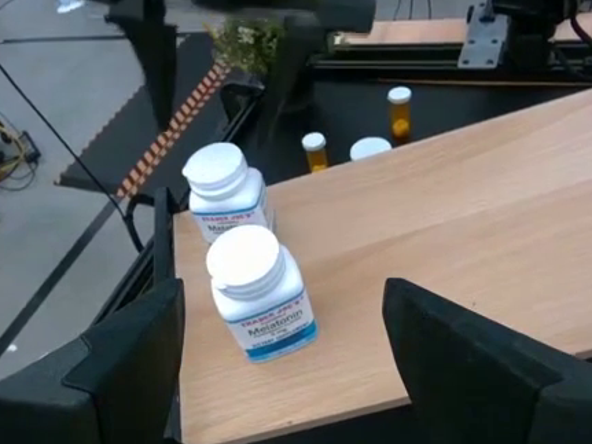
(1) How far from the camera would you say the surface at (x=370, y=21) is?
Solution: Estimated at 24.3 cm.
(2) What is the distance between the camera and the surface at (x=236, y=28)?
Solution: That's 56.2 cm.
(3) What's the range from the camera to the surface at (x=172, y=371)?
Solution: The camera is 8.1 cm from the surface at (x=172, y=371).
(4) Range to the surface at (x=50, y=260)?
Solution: Approximately 183.5 cm.
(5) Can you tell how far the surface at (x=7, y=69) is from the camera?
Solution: 336.4 cm.
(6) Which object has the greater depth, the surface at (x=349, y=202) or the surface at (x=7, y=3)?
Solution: I think the surface at (x=7, y=3).
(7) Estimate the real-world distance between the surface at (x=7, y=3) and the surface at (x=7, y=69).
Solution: Looks like 132.4 cm.
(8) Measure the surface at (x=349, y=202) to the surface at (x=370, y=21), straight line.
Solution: 14.2 cm or so.
